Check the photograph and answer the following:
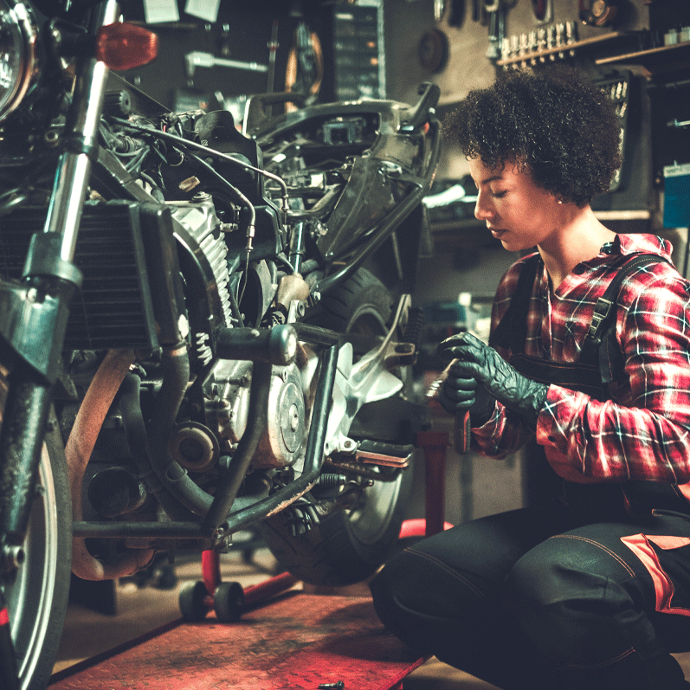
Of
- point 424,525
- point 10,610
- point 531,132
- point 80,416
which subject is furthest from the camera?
point 424,525

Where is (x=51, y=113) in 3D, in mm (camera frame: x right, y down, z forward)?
(-435, -343, 1221)

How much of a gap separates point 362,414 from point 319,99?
7.46 ft

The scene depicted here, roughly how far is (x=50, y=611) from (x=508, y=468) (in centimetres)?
199

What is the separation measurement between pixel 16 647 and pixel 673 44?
2.28 m

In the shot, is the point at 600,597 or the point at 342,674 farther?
the point at 342,674

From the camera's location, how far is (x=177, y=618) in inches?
89.5

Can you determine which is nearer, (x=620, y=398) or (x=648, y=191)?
(x=620, y=398)

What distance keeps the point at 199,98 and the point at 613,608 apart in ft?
9.81

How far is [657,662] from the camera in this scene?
1.43m

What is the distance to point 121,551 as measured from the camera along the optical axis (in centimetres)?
150

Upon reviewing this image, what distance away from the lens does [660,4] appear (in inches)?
99.2

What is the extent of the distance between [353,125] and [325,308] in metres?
0.62

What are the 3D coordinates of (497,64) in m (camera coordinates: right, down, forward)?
(0.58, -1.07, 3.14)

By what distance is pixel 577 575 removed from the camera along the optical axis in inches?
56.5

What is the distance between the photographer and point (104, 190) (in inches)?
50.5

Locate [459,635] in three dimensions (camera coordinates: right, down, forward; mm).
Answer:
(230, 585, 1654)

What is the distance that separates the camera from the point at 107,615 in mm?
2482

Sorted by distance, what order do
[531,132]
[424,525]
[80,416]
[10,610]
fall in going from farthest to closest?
[424,525], [531,132], [80,416], [10,610]

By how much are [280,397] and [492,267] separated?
68.6 inches

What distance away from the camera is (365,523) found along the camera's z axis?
86.7 inches

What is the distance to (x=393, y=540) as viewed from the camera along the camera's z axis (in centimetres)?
230

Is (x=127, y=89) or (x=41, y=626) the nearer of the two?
(x=41, y=626)
